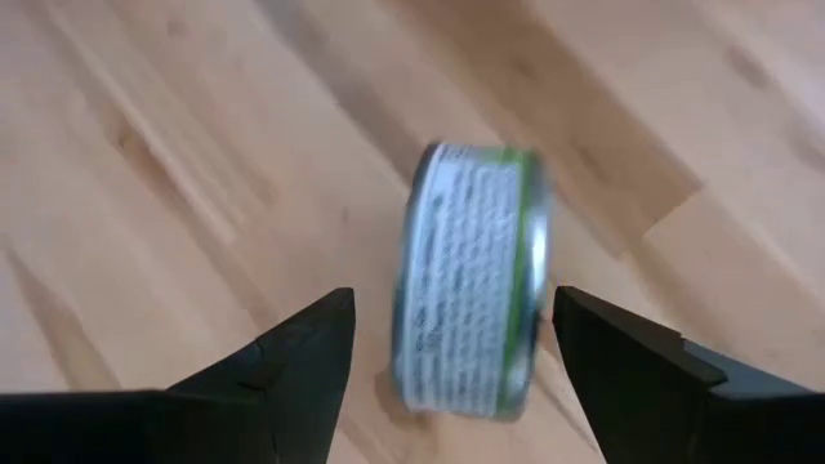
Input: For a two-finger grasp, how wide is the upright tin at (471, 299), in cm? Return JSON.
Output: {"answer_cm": 3.4}
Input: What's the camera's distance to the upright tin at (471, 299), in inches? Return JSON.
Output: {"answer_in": 3.7}
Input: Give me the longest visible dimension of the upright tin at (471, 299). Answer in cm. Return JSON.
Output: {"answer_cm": 6.7}
